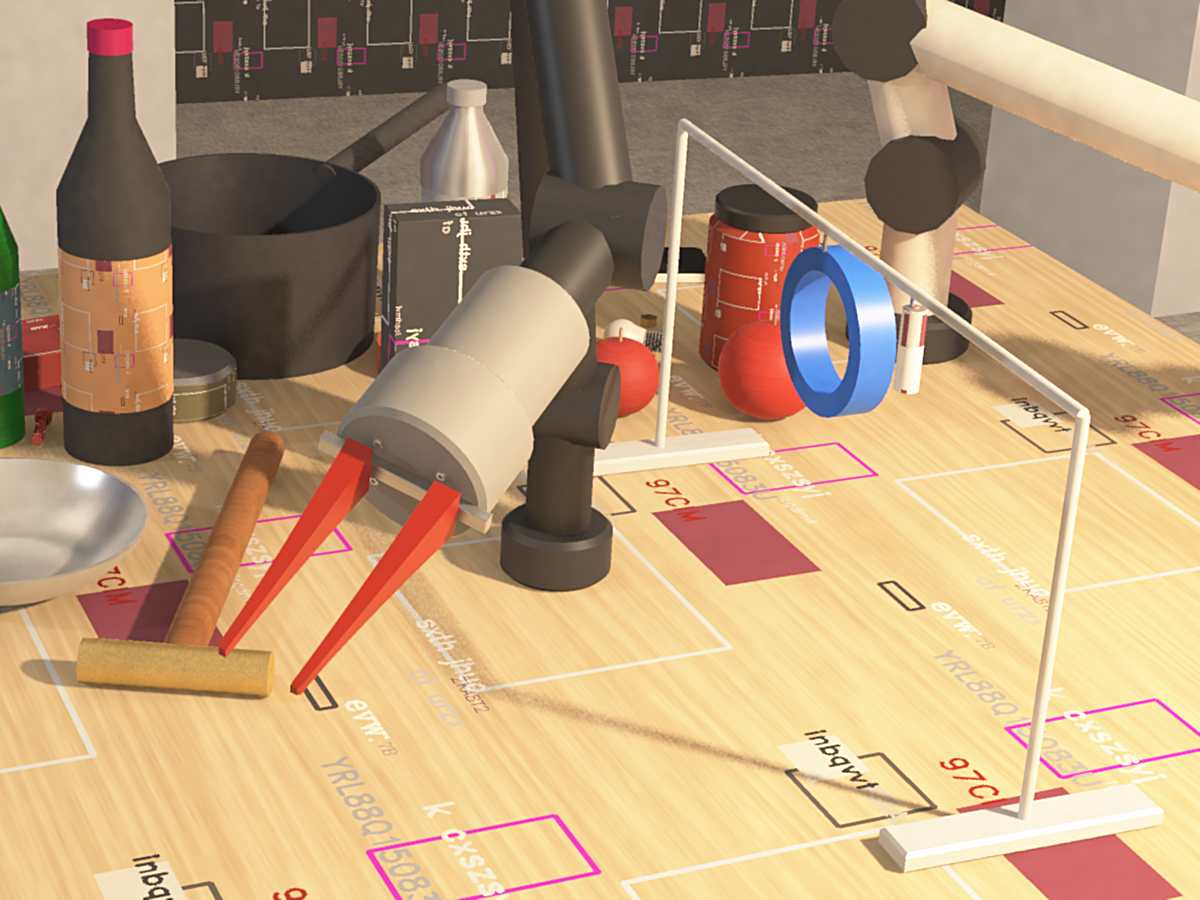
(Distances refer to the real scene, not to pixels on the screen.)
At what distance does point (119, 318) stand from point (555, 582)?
1.164 ft

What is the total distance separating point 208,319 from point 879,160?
52.7cm

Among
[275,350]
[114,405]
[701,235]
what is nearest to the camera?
[114,405]

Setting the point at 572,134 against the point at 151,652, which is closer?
the point at 572,134

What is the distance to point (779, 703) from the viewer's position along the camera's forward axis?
58.51 inches

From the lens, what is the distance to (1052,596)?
1306 mm

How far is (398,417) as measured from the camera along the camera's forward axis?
3.779 feet

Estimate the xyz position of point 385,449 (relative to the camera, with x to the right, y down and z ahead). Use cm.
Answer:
(-10.0, 0.0, 117.2)

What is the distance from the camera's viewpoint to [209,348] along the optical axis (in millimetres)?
1846

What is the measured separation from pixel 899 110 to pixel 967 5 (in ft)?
12.087

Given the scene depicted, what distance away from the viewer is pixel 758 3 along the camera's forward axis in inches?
209.52

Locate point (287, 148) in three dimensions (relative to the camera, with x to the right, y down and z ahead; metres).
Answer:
(-0.589, -0.568, 4.741)

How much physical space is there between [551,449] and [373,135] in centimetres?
55.8

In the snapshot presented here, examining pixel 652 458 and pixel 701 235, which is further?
pixel 701 235

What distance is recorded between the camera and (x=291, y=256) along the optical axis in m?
1.852

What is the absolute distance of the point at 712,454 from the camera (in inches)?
70.50

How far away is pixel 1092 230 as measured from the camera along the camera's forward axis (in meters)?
4.281
